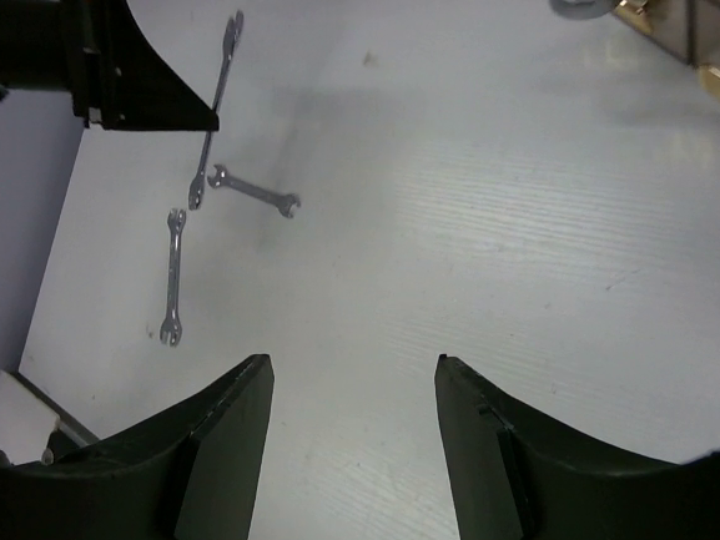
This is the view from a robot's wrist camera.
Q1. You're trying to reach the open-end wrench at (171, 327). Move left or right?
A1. left

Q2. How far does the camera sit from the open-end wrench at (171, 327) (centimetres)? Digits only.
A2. 51.1

